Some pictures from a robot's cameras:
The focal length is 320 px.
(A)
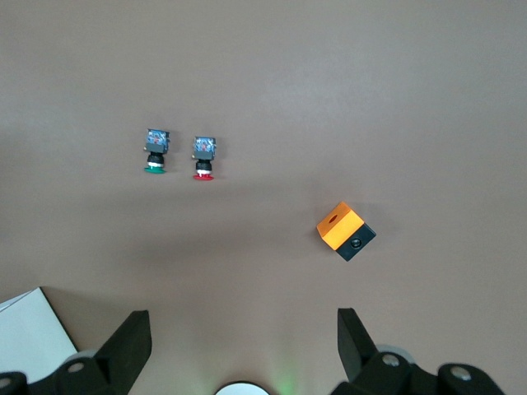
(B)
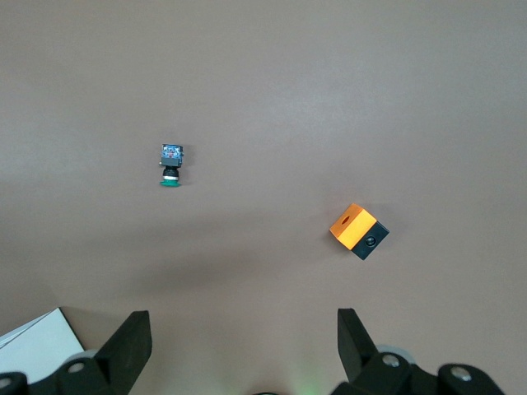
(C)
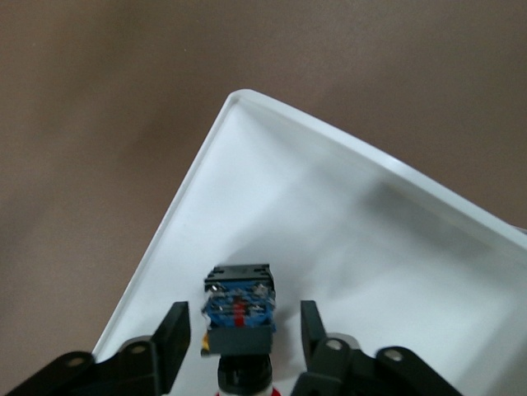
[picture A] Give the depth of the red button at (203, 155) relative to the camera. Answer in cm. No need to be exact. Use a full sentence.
The red button at (203, 155) lies at roughly 58 cm from the camera.
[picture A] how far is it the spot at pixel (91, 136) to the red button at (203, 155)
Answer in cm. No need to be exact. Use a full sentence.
The estimated distance from the red button at (203, 155) to the spot at pixel (91, 136) is 22 cm.
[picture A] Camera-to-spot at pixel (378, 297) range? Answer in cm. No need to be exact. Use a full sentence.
The spot at pixel (378, 297) appears at a camera distance of 66 cm.
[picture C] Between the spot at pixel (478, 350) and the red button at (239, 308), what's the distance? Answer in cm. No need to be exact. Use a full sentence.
The real-world distance between the spot at pixel (478, 350) and the red button at (239, 308) is approximately 18 cm.
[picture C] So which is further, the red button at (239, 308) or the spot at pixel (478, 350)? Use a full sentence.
Between the spot at pixel (478, 350) and the red button at (239, 308), the one that lies farther from the camera is the spot at pixel (478, 350).
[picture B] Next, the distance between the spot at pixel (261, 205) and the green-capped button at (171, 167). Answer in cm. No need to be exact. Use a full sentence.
The straight-line distance between the spot at pixel (261, 205) and the green-capped button at (171, 167) is 19 cm.
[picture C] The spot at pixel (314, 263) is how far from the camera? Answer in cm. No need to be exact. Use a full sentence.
From the look of it, the spot at pixel (314, 263) is 23 cm from the camera.
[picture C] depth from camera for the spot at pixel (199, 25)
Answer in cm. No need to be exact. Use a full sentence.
The camera is separated from the spot at pixel (199, 25) by 30 cm.
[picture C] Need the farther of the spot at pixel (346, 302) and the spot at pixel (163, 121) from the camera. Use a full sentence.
Checking the spot at pixel (346, 302) against the spot at pixel (163, 121), the farther from the camera turns out to be the spot at pixel (163, 121).
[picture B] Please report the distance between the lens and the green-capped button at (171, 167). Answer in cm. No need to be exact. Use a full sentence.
The green-capped button at (171, 167) appears at a camera distance of 61 cm.
